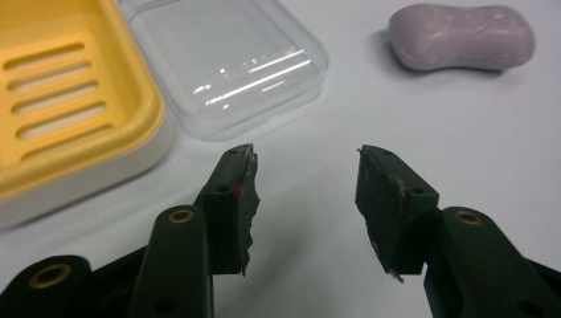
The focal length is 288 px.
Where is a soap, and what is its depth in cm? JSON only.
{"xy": [462, 37], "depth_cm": 18.0}
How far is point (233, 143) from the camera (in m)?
0.160
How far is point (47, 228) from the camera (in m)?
0.130
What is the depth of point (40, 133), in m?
0.150
